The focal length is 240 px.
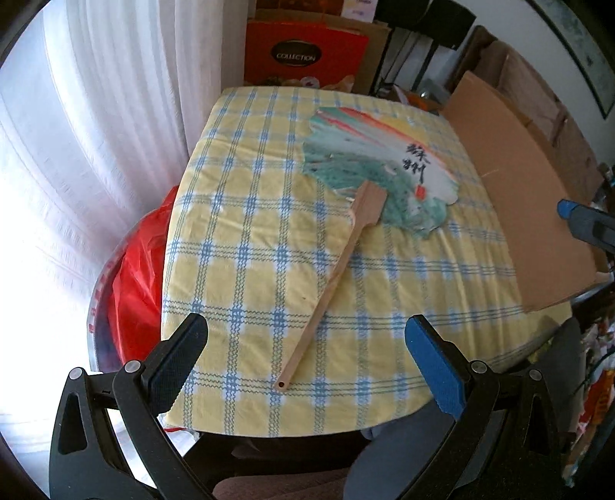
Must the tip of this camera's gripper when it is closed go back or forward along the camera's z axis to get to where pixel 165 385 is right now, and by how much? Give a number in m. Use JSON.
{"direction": "back", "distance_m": 0.068}

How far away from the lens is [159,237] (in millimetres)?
273

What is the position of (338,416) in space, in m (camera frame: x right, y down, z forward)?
(0.023, 0.114, 0.132)

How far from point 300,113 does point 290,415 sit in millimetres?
310

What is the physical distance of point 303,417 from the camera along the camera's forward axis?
0.428 feet

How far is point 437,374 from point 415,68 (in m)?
1.218

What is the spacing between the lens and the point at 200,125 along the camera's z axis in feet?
0.925

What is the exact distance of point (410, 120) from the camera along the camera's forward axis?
30.0 cm

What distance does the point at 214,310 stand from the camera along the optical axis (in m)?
0.155

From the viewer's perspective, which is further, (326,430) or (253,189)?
(253,189)

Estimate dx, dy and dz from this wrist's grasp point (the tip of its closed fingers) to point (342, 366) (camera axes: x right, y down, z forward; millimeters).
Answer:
(26, 45, 18)

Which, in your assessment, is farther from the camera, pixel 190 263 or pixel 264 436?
pixel 190 263

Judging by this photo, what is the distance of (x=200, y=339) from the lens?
96 mm

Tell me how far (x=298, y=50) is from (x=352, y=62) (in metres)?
0.138

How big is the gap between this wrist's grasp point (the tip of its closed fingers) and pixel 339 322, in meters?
0.043

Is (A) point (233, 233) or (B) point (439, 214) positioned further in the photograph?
(B) point (439, 214)

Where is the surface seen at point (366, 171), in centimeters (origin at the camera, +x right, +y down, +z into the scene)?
(6.1, -7.7, 22.1)

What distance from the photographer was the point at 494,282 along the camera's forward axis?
196 mm

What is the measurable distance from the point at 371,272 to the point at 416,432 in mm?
134

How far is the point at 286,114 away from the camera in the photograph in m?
0.258

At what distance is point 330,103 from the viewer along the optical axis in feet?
0.931

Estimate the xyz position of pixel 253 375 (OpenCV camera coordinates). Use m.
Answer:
(-0.034, 0.084, 0.140)

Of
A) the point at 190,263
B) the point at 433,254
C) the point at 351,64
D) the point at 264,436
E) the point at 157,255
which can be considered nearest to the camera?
the point at 264,436

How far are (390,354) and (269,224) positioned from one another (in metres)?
0.138

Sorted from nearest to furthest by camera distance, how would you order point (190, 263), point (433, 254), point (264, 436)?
point (264, 436)
point (190, 263)
point (433, 254)

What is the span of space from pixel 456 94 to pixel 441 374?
46.5 cm

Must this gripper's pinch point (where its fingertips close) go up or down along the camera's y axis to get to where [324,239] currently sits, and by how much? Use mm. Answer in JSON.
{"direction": "up", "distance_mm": 43}
